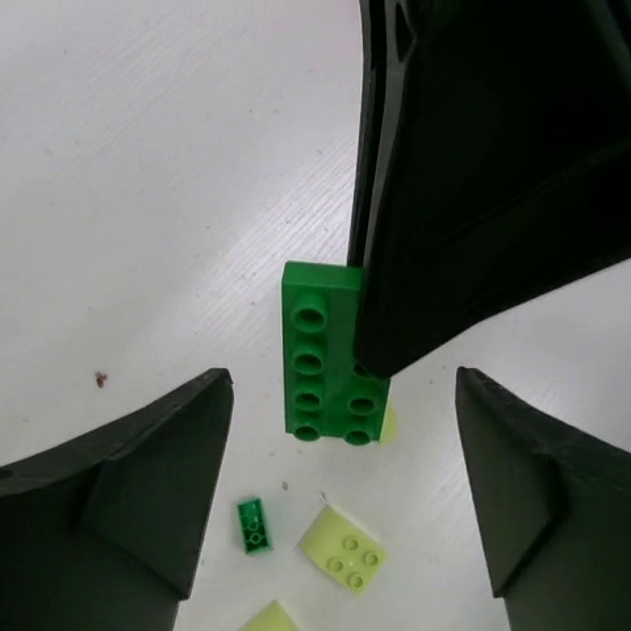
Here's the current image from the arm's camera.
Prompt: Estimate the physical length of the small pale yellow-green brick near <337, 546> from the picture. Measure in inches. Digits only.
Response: 2.0

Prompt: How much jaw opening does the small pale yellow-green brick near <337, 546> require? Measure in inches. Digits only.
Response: 1.3

